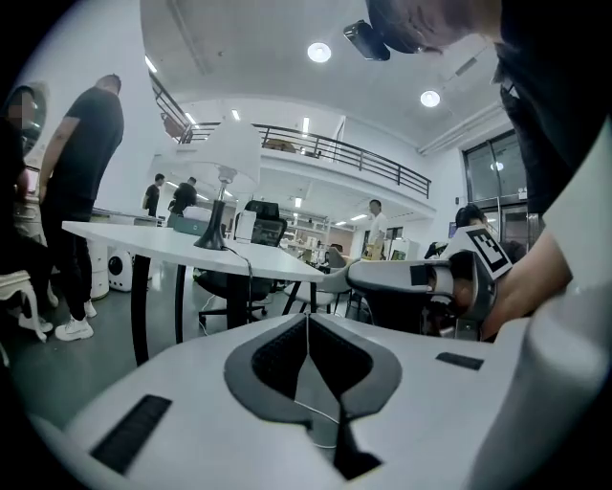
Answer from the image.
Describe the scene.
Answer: A wide fisheye view shows a bright, high-ceilinged indoor space with a railed upper level. A white table with a lamp on it stands near the middle, with office chairs and several people around. Dark gripper jaws are in the foreground, and a person leans in at the right.
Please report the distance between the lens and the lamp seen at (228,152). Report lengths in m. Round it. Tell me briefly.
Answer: The lamp seen at (228,152) appears at a camera distance of 0.3 m.
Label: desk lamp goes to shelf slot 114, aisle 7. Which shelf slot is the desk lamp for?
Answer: Slot 114
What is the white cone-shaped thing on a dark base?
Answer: A table lamp
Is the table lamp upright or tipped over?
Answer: The table lamp is standing upright.
